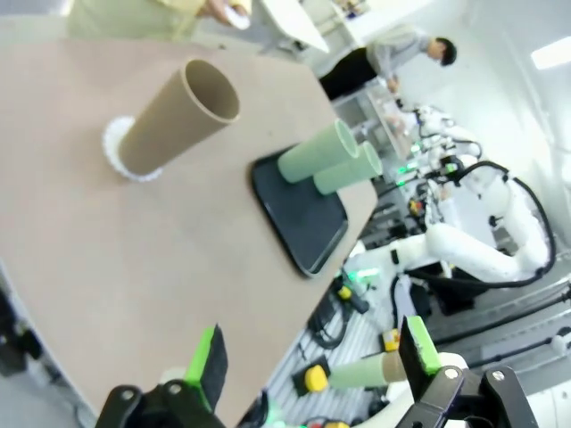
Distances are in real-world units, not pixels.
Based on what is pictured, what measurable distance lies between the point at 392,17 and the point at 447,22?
130.3 centimetres

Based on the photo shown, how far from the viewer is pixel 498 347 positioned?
283.9cm

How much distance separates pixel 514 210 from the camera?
2.960 feet

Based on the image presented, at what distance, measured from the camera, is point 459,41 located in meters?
3.887

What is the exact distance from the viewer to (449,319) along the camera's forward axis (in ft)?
11.598

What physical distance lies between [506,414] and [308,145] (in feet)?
2.040

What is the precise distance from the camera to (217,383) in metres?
0.125

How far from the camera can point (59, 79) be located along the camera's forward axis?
332 mm

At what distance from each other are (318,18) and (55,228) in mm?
4176

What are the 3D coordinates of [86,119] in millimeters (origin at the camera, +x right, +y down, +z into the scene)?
(-258, -131, 357)

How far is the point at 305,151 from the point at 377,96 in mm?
2053

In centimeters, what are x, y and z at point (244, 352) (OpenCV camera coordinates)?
(-5.6, 18.9, 43.9)

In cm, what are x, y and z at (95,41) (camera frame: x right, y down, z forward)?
(-29.9, -28.2, 39.9)

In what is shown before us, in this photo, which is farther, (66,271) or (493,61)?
(493,61)

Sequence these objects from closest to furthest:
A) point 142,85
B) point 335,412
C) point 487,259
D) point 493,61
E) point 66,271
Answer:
point 66,271
point 142,85
point 335,412
point 487,259
point 493,61

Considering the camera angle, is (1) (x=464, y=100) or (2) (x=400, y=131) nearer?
(2) (x=400, y=131)

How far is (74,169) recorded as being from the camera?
0.326 metres

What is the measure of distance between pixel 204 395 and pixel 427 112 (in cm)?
267.2

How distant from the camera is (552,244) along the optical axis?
2.607 feet

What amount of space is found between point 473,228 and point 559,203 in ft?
8.648

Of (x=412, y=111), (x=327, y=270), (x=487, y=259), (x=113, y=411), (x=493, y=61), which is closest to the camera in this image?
(x=113, y=411)

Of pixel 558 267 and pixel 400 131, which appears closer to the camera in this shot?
pixel 400 131

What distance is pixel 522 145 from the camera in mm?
3919
